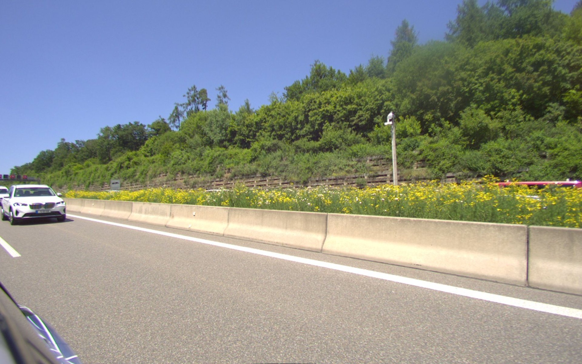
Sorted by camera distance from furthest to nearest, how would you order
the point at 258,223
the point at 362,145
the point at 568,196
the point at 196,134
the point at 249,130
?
the point at 196,134
the point at 249,130
the point at 362,145
the point at 258,223
the point at 568,196

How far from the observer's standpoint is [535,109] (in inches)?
1170

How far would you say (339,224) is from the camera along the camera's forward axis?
6402 millimetres

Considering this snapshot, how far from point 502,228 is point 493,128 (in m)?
25.0

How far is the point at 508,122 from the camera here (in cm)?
2465

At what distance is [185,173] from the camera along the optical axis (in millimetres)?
55197

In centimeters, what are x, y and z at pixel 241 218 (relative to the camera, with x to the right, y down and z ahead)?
(-127, 103, 856)

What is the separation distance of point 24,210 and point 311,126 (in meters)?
33.9

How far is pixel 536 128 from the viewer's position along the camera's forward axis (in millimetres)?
23630

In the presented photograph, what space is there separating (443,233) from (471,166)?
23334 millimetres

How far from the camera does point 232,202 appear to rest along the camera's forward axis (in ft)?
32.1

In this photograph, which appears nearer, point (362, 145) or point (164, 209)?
point (164, 209)

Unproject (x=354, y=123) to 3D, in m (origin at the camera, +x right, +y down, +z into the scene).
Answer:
(8.55, -7.03, 37.85)

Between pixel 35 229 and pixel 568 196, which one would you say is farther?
pixel 35 229

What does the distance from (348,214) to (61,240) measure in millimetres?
8189

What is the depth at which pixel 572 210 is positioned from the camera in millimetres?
4683

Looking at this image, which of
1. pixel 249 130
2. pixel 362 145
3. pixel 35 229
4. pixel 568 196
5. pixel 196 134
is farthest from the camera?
pixel 196 134

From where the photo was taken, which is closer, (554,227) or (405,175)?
(554,227)

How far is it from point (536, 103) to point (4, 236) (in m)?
36.5

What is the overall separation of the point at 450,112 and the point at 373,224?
29397 mm

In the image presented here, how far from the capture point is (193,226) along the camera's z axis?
393 inches

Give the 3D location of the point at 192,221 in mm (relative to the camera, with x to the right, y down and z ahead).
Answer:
(-3154, 1312, 10160)

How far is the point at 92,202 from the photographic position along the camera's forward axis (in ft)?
56.3
